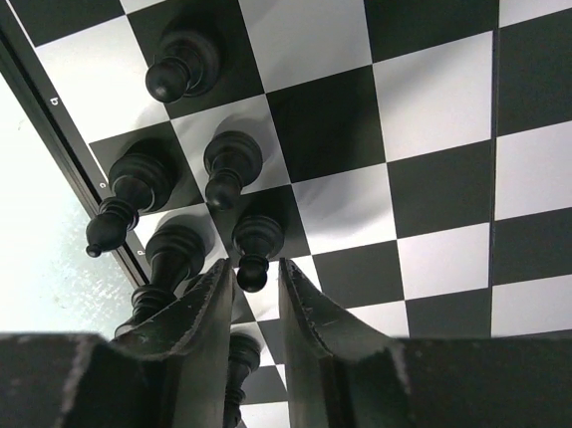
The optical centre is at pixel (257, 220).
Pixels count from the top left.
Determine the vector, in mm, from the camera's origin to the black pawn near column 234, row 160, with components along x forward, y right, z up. (133, -8, 20)
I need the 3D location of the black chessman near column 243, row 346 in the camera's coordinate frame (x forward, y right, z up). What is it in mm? (198, -7, -64)
